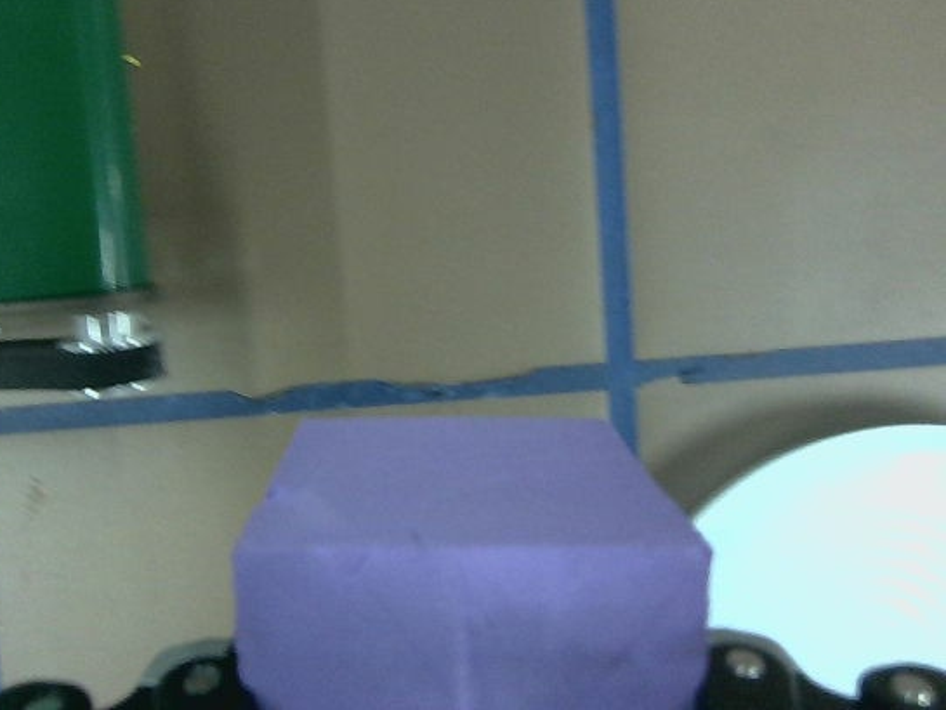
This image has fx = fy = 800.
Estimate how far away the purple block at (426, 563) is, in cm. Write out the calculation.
True size ≈ 6.5 cm
Endpoints: (233, 563), (709, 563)
Apparent size = 709 - 233 = 476 px
Distance = focal length · true size / apparent size = 800 · 6.5 / 476 = 10.9 cm
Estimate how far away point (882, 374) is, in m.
0.309
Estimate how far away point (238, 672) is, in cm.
11.0
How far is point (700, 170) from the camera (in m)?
0.300
